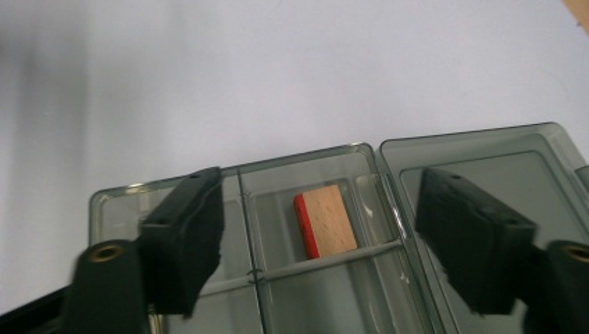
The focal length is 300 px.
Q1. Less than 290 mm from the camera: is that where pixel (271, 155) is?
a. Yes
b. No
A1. a.

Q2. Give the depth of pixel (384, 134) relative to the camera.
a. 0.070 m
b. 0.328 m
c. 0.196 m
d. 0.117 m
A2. c.

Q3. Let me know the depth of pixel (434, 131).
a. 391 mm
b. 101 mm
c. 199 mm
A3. c.

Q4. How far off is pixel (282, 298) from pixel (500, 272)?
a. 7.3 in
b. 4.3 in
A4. b.

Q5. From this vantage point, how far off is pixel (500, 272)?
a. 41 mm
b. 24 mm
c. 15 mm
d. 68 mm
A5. d.

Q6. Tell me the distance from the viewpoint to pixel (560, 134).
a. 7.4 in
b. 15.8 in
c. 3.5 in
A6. a.

